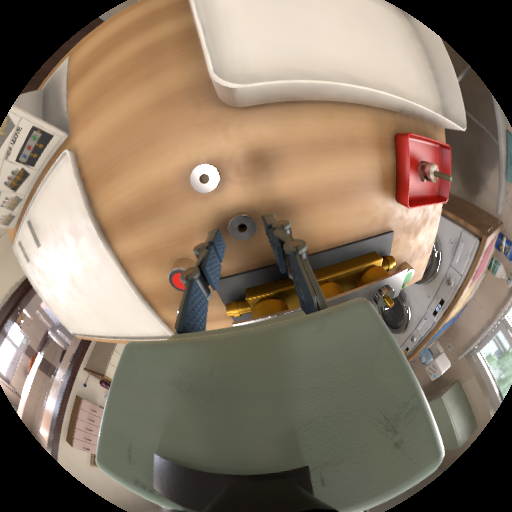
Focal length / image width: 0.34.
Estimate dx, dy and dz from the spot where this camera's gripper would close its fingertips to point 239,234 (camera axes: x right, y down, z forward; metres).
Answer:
(-0.007, -0.009, 0.029)

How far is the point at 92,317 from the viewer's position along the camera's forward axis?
0.283 meters

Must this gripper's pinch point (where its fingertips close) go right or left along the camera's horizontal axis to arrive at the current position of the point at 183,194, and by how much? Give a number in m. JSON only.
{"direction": "left", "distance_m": 0.071}

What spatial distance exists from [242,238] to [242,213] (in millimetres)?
30

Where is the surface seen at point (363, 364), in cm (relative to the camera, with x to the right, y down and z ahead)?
(2.4, 2.5, 2.8)

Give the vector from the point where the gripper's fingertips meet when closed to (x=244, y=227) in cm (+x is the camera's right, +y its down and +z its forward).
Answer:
(-0.2, -1.8, 3.7)

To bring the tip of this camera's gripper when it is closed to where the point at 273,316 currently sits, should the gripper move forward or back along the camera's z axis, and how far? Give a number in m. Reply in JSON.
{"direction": "forward", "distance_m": 0.020}

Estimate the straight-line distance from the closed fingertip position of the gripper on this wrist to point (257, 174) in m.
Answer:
0.074

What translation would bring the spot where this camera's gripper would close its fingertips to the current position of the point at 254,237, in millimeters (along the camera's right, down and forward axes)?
(10, -7, 46)

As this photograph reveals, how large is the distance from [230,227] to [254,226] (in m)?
0.027

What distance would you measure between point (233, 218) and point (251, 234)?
2.8 cm

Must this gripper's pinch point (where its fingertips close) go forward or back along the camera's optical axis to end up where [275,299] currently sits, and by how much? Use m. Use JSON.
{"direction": "forward", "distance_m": 0.053}

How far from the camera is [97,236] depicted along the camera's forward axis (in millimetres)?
184

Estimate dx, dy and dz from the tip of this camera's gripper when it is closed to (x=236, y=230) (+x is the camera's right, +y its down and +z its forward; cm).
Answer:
(-1.0, -1.3, 2.6)

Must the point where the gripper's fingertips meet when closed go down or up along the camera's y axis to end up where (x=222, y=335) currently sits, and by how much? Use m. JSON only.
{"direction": "down", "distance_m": 0.040}

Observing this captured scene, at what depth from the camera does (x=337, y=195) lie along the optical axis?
0.192 meters

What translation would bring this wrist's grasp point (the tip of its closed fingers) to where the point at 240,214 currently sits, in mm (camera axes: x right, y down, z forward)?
(-5, -30, 18)

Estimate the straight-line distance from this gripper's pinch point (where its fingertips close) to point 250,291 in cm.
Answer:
9.3

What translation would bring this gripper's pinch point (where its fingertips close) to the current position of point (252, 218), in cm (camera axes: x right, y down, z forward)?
(0.8, -2.6, 2.1)

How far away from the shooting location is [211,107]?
12.9 cm
